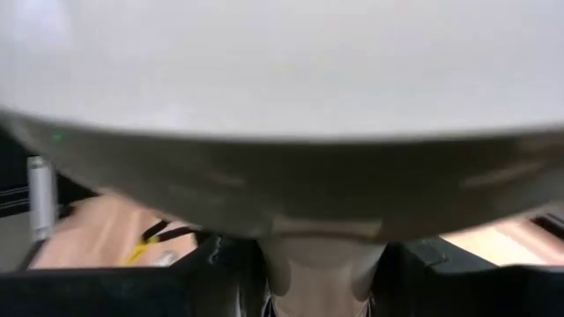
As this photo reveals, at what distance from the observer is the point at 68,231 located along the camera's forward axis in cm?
47.7

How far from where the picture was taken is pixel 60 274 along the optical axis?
3.5 cm

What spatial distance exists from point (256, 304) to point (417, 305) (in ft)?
0.130

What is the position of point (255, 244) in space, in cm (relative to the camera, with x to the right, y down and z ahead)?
(-0.8, 2.1, 7.2)

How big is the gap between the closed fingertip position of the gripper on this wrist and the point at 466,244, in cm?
37.7

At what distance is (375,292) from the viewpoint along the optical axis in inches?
3.30

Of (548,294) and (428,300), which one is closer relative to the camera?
(548,294)

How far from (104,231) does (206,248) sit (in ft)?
1.651

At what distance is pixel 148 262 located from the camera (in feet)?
1.306

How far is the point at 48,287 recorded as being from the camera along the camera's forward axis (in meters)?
0.035

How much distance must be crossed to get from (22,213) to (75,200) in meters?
0.093

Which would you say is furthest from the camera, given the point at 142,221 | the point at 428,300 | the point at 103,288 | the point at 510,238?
the point at 142,221

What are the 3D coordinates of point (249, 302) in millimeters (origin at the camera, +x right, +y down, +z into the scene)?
(-9, 34, 68)

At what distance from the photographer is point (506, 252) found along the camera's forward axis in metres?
0.369

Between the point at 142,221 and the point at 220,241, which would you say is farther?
the point at 142,221

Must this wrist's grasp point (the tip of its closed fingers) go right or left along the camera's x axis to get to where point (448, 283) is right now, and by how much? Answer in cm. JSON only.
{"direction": "right", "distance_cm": 1.9}

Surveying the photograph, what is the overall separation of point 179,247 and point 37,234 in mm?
267

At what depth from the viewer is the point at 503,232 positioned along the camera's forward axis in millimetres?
397

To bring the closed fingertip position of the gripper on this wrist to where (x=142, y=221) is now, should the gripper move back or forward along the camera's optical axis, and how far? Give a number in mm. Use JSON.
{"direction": "forward", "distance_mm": 374}

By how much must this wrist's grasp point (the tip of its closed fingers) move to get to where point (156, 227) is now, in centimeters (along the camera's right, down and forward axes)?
(-22.5, 9.2, 35.5)

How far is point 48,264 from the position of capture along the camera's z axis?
0.413 meters

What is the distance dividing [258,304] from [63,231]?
551 mm

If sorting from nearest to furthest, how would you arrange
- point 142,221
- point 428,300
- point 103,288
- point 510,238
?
point 103,288 < point 428,300 < point 510,238 < point 142,221

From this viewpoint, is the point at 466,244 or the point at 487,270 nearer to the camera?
the point at 487,270

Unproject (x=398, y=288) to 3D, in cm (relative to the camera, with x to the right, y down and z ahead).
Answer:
(2.8, 3.2, 7.0)

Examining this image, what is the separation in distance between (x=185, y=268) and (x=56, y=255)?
0.517 metres

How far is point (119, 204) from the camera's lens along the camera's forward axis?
0.532m
